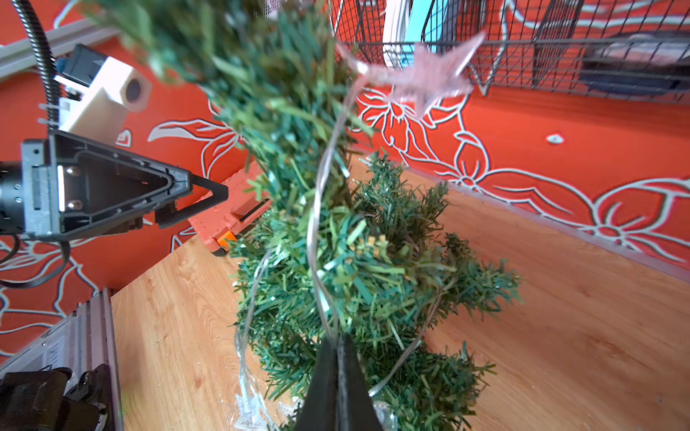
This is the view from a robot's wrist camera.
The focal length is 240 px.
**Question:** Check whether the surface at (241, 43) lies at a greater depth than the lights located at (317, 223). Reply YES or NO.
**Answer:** NO

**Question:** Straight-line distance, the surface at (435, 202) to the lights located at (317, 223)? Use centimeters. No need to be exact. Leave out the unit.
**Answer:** 15

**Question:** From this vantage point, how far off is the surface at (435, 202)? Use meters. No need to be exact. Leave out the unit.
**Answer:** 0.20

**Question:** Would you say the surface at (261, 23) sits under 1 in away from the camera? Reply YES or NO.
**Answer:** NO

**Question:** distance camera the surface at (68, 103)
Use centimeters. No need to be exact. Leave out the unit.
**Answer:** 20

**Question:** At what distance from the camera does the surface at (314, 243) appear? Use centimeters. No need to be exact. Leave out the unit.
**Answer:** 8

